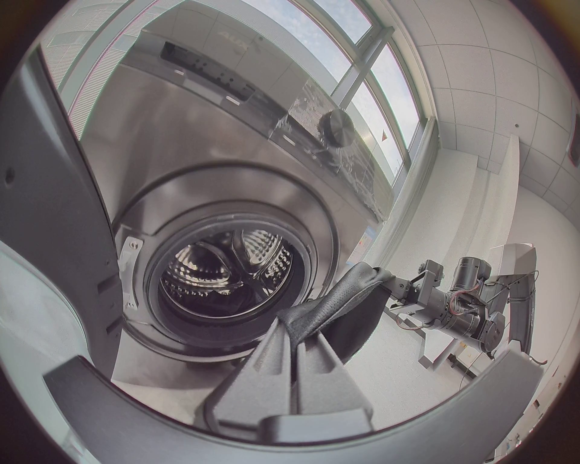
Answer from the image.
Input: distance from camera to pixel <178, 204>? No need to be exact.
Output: Depth: 6 in.
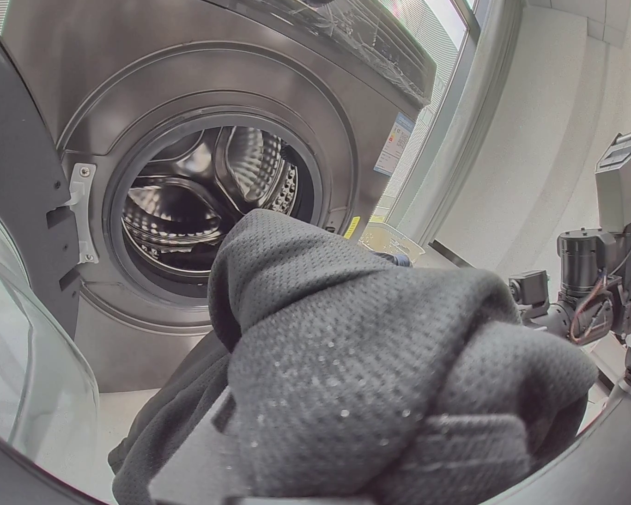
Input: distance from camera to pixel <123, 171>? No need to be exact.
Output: Depth: 8 in.
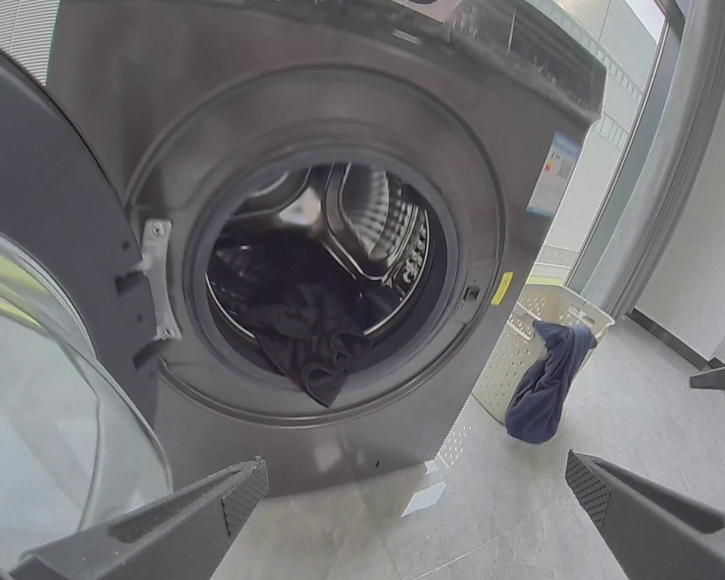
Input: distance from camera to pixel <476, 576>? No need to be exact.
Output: Depth: 17 in.
